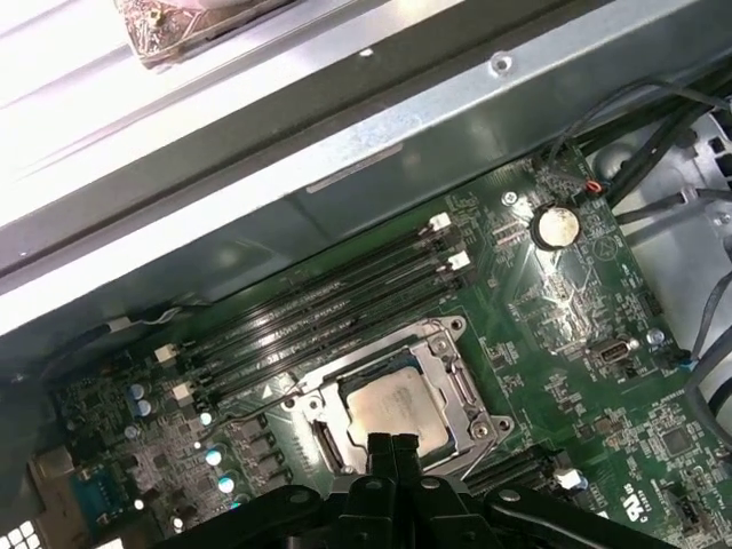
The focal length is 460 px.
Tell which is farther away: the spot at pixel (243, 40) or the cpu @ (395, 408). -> From the camera's viewpoint, the farther of the spot at pixel (243, 40) and the cpu @ (395, 408) is the spot at pixel (243, 40).
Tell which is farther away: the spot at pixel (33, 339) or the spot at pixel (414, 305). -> From the camera's viewpoint, the farther of the spot at pixel (33, 339) and the spot at pixel (414, 305) is the spot at pixel (414, 305).
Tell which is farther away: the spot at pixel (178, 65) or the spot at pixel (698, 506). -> From the camera's viewpoint, the farther of the spot at pixel (178, 65) and the spot at pixel (698, 506) is the spot at pixel (178, 65).
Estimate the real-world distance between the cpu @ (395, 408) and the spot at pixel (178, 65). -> A straight line from the cpu @ (395, 408) to the spot at pixel (178, 65) would be 22.9cm long.
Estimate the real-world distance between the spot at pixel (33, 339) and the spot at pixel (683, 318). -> A string stretched from the spot at pixel (33, 339) to the spot at pixel (683, 318) would measure 29.5cm.
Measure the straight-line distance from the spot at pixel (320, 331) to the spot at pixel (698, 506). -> distance from the spot at pixel (320, 331) to the spot at pixel (698, 506) is roughly 20.7cm
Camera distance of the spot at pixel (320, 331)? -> Relative to the camera, the spot at pixel (320, 331) sits at a depth of 23.1cm.
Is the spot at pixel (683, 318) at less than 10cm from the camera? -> No
